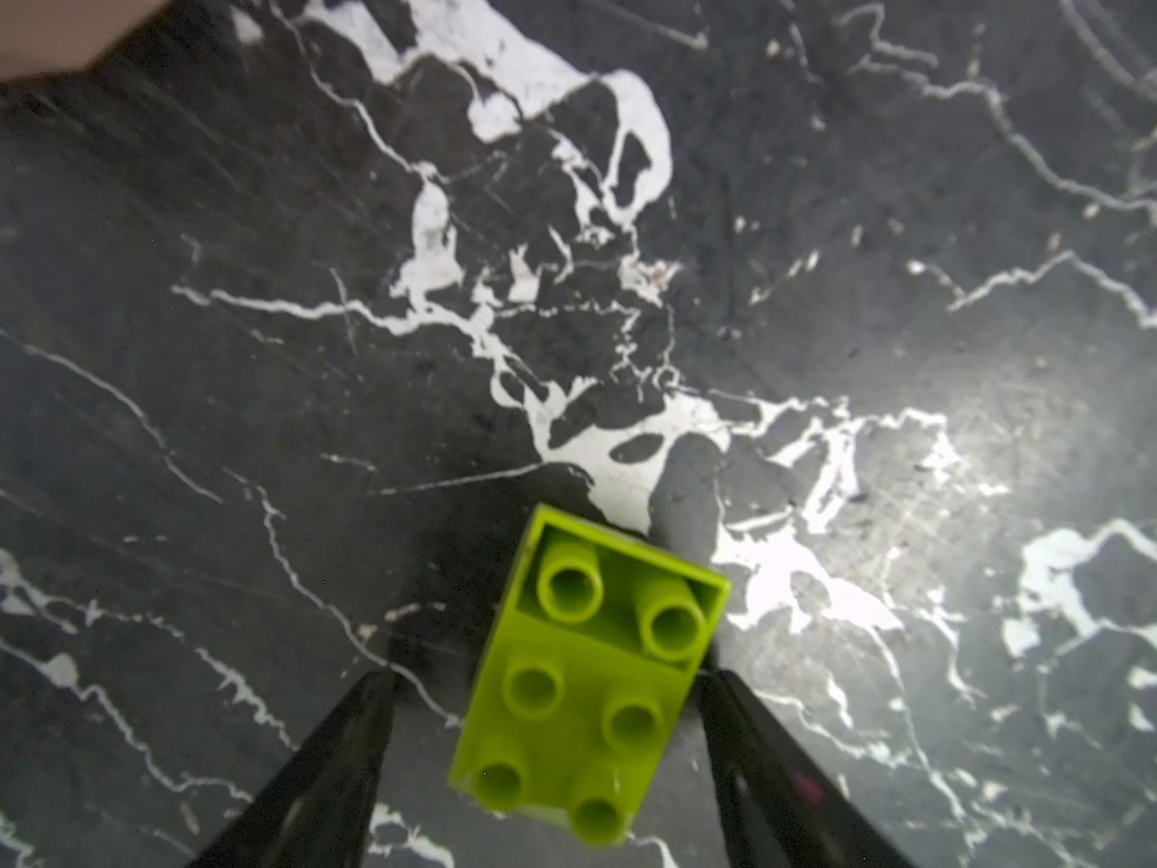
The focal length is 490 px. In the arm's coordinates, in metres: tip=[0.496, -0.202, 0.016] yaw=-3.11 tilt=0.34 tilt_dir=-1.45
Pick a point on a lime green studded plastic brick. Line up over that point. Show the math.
Lime green studded plastic brick: at (636, 634)
Where the gripper would land: (550, 699)
Offset right in the picture ≈ 0.014 m
Offset up in the picture ≈ 0.022 m
Picture right, in the arm's axes = (cos(yaw), sin(yaw)) = (cos(-3.11), sin(-3.11)) = (-1.000, -0.032)
Picture up, in the arm's axes = (-sin(yaw), cos(yaw)) = (0.032, -1.000)
Move = offset right · picture right + offset up · picture up = 0.014 · (-1.000, -0.032) + 0.022 · (0.032, -1.000) = (-0.013, -0.022) m
New position = tip + move = (0.496, -0.202) + (-0.013, -0.022) = (0.483, -0.224) m
Distance to move = √((-0.013)² + (-0.022)²) = 0.026 m
Lined up before the move (within 0.02 m)? 0.026 ≥ 0.02, so no
